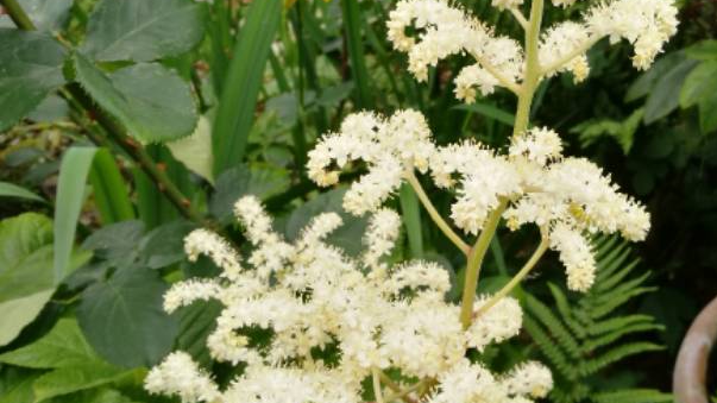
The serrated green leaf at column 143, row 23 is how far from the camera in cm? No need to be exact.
It's about 68 centimeters away.
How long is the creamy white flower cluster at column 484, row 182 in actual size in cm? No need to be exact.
Roughly 15 centimeters.
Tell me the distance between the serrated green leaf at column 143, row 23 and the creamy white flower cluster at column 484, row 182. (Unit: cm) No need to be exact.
approx 22 centimeters
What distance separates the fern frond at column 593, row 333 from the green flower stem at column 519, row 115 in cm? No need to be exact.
About 33 centimeters.
